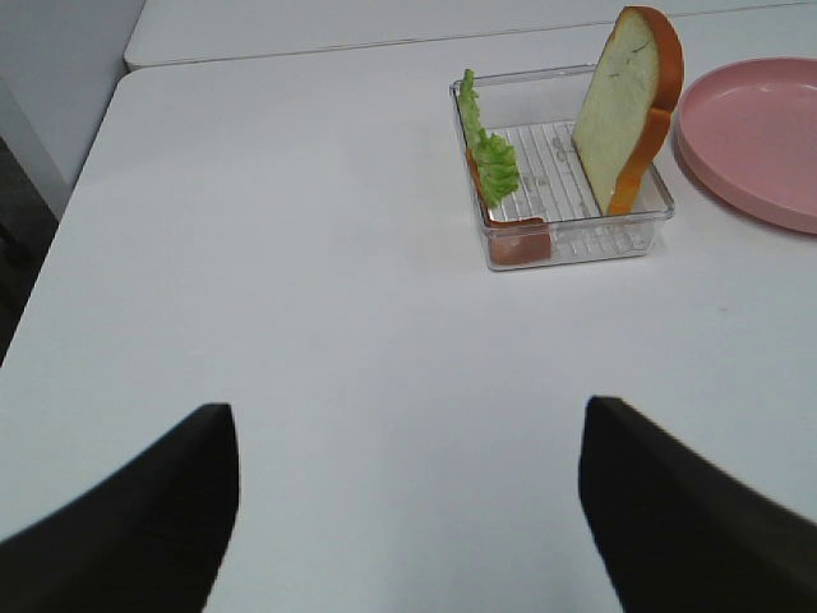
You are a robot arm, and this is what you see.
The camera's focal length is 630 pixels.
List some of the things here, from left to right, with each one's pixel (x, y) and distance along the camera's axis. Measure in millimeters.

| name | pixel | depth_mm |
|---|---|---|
| green lettuce leaf | [497, 166] | 496 |
| clear plastic tray | [554, 217] | 504 |
| bread slice | [623, 120] | 459 |
| pink plate | [747, 130] | 548 |

